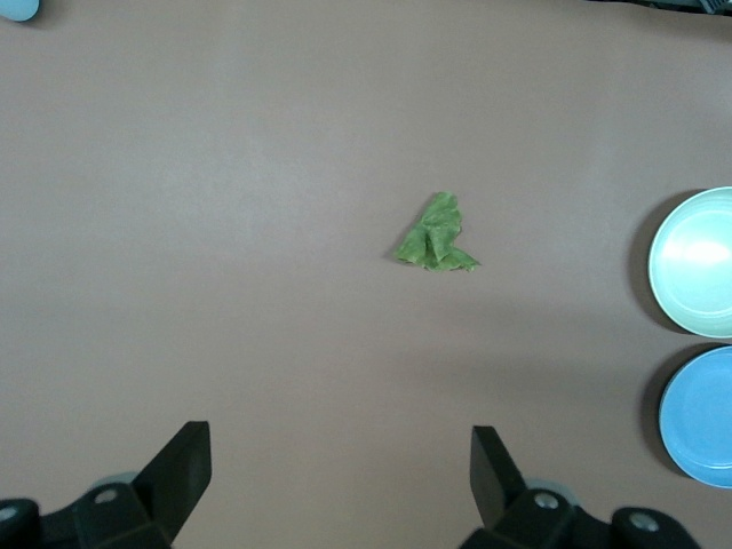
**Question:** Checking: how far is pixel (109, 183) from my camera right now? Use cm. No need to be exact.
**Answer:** 61 cm

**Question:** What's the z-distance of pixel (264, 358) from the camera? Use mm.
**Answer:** 622 mm

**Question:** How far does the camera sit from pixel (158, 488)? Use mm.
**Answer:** 116 mm

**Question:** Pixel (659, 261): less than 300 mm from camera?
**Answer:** no

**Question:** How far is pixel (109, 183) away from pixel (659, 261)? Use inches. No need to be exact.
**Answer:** 30 in

